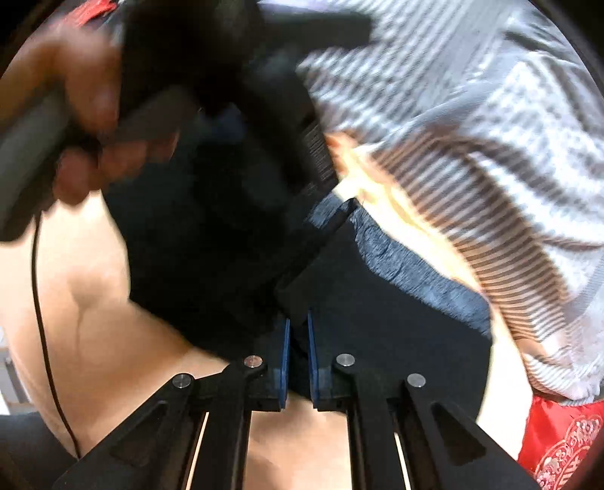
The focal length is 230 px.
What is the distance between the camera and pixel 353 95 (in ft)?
0.741

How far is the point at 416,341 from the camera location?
0.505 ft

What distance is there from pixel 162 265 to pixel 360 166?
24.3 centimetres

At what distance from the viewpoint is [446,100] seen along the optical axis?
0.174 metres

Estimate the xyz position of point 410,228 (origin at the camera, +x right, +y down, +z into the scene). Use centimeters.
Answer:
(14.6, -3.6, 27.2)

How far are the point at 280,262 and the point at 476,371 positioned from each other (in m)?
0.205

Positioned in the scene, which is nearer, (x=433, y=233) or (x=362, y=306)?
(x=362, y=306)

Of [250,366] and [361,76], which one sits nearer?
[250,366]

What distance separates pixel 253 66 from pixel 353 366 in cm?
11.7

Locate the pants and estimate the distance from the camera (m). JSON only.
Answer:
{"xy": [378, 320], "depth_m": 0.157}

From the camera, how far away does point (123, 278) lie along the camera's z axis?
0.463ft

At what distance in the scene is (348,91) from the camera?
22.4 cm

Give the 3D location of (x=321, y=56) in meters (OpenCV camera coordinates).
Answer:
(0.030, -0.247, 0.208)

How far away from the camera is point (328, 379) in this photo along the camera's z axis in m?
0.075

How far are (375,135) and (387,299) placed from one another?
0.636ft

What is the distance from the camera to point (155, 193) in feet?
0.567

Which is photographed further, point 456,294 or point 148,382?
point 456,294

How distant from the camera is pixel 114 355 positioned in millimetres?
119
